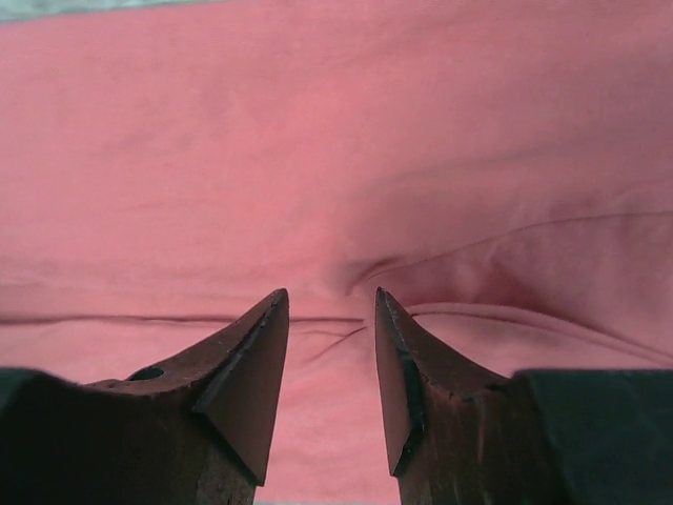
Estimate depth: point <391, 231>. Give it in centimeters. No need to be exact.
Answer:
18 centimeters
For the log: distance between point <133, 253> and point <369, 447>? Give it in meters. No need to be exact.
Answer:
0.16 meters
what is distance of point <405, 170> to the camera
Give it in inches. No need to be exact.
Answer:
7 inches
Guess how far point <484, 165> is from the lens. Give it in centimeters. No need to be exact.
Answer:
16 centimeters
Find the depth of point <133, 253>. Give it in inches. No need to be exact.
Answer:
8 inches
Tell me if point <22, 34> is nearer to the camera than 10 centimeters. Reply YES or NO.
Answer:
NO
